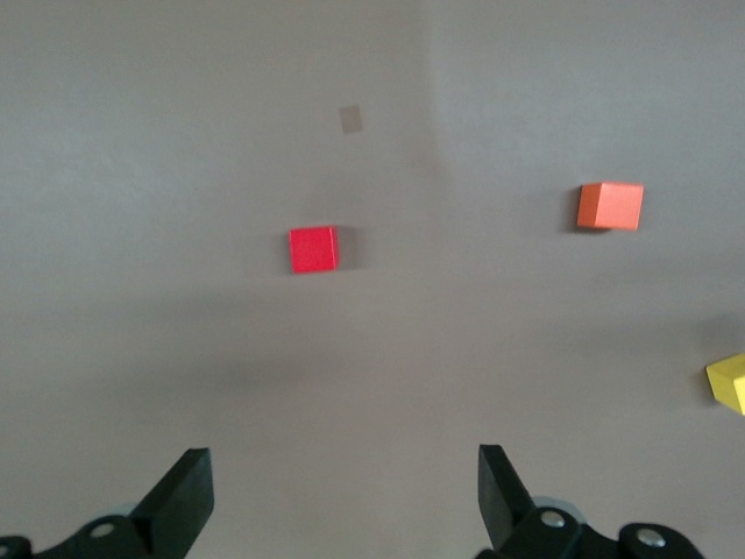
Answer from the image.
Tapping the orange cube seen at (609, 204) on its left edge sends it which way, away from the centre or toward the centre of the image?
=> Away from the centre.
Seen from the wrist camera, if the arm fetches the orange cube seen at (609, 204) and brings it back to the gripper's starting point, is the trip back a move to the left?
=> Yes.
